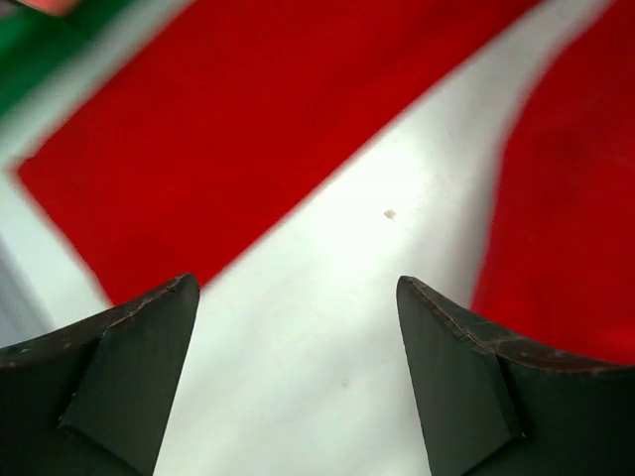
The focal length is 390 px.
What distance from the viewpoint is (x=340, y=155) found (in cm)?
27.9

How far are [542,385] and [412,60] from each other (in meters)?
0.273

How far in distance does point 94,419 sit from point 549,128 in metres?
0.299

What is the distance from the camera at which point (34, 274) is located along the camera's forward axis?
29.8 cm

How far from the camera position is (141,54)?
0.999ft

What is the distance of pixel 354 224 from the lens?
27.4cm

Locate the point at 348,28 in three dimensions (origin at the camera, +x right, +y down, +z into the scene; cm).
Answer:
(2.9, -15.8, 28.6)

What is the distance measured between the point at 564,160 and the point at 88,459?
0.978ft

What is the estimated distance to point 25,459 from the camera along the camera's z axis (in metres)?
0.066

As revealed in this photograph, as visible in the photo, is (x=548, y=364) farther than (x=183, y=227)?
No

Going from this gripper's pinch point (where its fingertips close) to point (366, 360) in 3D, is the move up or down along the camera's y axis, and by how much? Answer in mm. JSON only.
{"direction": "down", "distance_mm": 64}

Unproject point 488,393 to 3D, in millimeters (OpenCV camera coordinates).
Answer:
(33, 28, 72)

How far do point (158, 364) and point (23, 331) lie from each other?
25.5 centimetres

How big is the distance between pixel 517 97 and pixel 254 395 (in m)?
0.277

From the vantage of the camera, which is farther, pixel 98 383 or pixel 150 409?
pixel 150 409

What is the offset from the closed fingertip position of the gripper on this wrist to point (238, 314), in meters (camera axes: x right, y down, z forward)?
(-0.045, 0.035, 0.128)

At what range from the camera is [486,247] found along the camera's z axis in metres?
0.262

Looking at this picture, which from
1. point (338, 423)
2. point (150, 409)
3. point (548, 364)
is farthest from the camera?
point (338, 423)

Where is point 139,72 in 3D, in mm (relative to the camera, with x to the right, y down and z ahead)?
(-134, -133, 303)

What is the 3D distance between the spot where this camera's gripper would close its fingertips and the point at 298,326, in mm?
130

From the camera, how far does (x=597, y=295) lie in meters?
0.250

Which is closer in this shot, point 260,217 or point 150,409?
point 150,409

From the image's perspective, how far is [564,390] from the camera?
51 mm

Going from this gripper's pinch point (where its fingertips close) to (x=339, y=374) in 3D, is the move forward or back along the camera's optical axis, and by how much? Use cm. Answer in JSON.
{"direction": "forward", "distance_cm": 11.6}

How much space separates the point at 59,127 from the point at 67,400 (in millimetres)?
306

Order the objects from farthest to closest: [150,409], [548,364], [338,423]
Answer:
1. [338,423]
2. [150,409]
3. [548,364]

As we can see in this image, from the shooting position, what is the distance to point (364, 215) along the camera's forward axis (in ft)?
0.898
